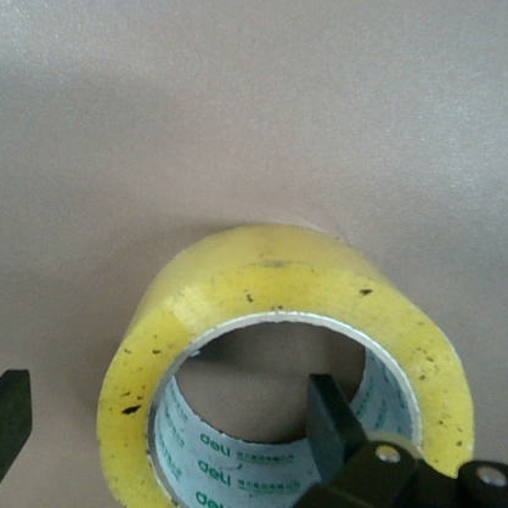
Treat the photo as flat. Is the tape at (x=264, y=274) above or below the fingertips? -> Above
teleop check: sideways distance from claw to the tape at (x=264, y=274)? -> Right 2.7 cm
